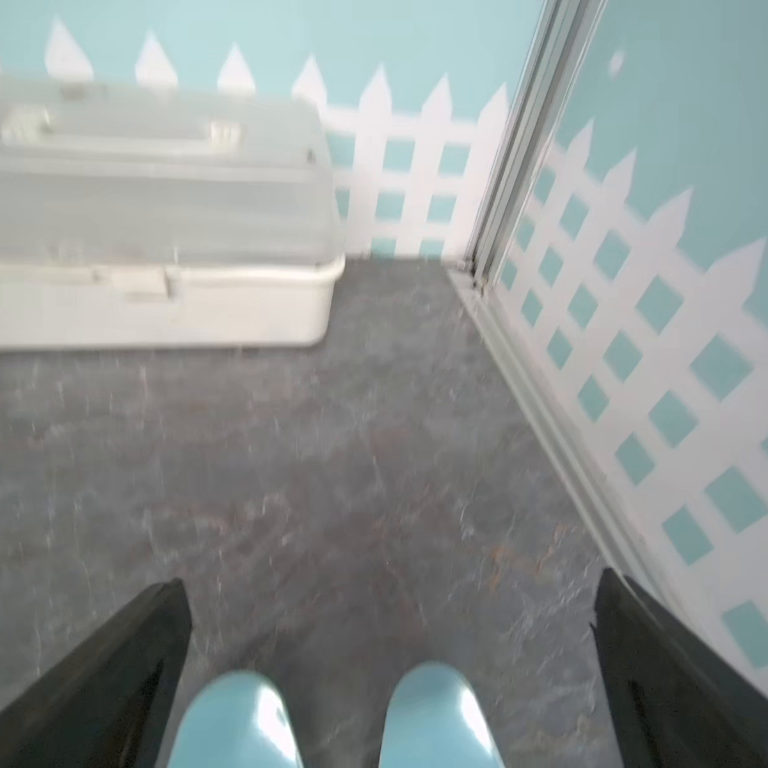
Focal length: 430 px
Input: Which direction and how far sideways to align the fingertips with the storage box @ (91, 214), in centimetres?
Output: left by 17.6 cm
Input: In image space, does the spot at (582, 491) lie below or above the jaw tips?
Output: above
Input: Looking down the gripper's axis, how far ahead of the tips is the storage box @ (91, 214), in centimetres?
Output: 20.3 cm
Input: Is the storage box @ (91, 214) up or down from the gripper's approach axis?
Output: up
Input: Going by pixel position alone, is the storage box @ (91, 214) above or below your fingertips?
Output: above
